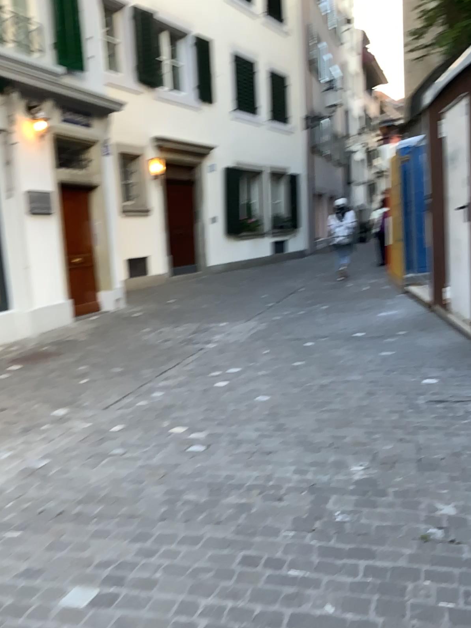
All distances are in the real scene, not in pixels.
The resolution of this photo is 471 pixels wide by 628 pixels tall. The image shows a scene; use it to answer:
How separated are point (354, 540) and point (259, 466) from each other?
0.91m

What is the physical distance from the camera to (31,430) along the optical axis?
414cm

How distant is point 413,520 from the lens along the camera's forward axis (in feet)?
8.38

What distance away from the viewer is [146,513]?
2815 millimetres

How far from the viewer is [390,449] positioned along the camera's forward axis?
133 inches

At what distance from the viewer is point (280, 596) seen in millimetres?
2102

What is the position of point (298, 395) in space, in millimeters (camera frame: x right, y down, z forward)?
(447, 587, 4525)

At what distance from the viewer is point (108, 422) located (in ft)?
14.0

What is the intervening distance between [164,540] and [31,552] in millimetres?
543

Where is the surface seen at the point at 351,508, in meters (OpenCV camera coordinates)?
(0.50, 0.84, 2.71)

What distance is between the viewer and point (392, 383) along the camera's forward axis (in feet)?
15.1

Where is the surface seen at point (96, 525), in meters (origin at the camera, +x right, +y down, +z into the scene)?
(-0.61, 0.93, 2.73)

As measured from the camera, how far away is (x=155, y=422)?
4.19 metres

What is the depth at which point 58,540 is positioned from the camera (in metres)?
2.62
